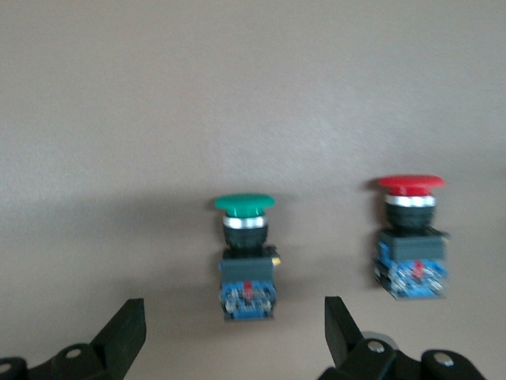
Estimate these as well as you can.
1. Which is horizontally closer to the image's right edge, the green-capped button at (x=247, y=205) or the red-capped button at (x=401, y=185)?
the red-capped button
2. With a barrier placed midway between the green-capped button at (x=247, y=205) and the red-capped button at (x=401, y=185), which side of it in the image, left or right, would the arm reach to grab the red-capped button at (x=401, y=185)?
right
